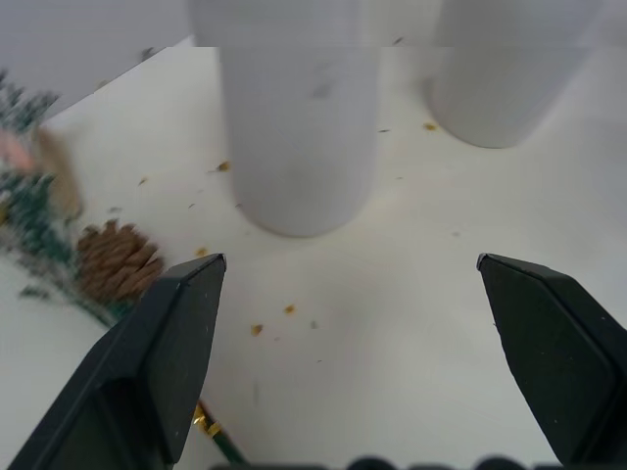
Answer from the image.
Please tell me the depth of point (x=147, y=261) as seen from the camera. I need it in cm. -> 20.4 cm.
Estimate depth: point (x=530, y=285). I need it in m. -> 0.079 m.
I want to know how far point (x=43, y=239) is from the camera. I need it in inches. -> 8.2 in.
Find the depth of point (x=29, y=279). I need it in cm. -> 20.2 cm.
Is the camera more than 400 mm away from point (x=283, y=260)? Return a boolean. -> False
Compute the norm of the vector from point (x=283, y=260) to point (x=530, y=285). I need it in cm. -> 14.8 cm.
